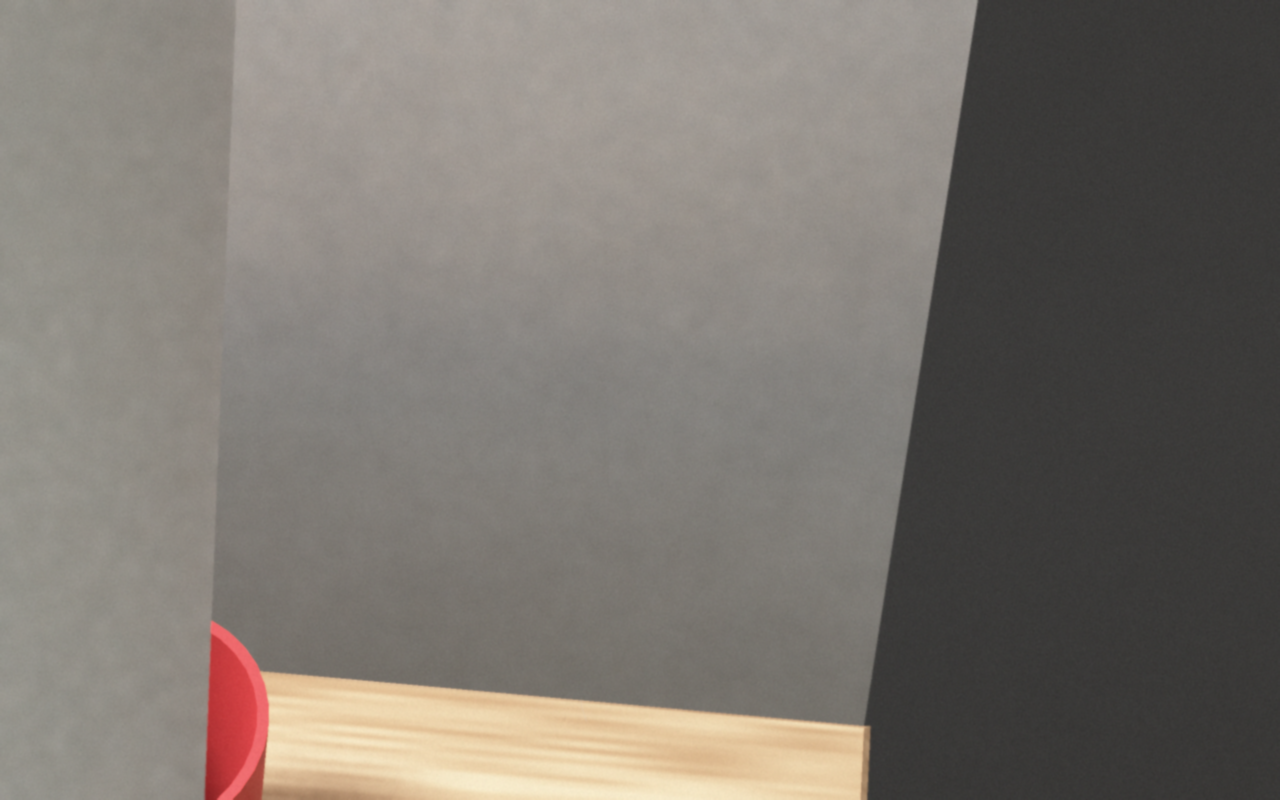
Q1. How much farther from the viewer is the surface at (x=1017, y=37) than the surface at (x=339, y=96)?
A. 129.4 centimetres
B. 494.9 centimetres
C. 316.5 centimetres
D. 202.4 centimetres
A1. A

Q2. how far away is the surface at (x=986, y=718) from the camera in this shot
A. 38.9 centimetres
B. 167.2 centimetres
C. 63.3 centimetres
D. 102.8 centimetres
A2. B

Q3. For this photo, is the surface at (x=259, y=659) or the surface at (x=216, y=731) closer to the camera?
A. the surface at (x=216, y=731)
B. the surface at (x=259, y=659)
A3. A

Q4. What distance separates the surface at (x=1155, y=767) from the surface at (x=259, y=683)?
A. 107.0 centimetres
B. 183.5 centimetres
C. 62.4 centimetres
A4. A

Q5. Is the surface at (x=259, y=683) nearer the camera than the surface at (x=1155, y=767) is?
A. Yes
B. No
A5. A

